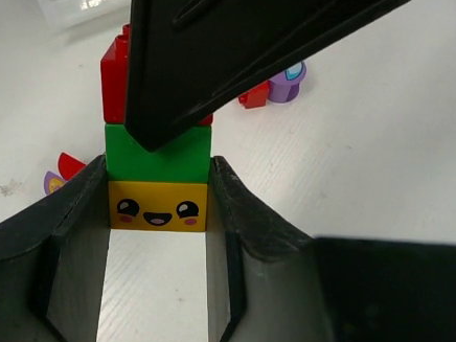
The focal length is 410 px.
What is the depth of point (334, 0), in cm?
8.9
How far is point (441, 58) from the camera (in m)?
0.40
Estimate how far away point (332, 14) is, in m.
0.09
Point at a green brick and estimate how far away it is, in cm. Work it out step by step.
Pixel: (184, 160)
Opposite edges: (106, 153), (209, 154)
Span in the image = √((209 - 106)² + (154 - 153)²) = 103 px
True span ≈ 3.1 cm
Distance from the camera = focal length × true span / span in the image = 410 × 3.1 / 103 = 12.3 cm
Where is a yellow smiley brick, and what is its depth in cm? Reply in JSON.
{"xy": [142, 205], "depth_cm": 13.2}
